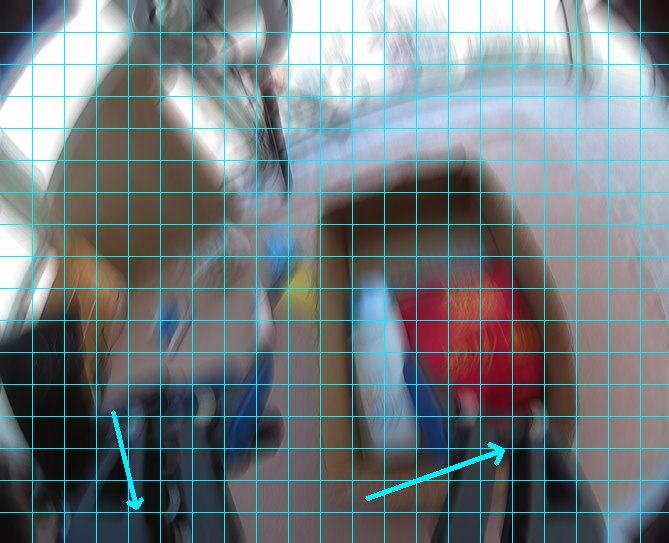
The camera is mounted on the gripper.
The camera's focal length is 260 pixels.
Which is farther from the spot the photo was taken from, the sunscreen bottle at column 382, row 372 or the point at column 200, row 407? The sunscreen bottle at column 382, row 372, I'd say.
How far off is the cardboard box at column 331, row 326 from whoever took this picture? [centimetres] Roughly 21.1 centimetres.
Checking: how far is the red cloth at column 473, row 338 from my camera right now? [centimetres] It's roughly 14.7 centimetres from the lens.
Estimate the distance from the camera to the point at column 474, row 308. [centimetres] Its depth is about 15.9 centimetres.
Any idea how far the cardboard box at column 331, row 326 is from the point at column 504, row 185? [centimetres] About 26.1 centimetres.
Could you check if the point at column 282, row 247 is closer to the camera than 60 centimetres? Yes.
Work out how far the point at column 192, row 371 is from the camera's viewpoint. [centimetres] 32.5 centimetres, roughly.
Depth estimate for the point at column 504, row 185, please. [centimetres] 24.3 centimetres or so.
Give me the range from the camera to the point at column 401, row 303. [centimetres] Roughly 21.2 centimetres from the viewpoint.
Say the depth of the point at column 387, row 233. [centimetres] I'd estimate 27.8 centimetres.
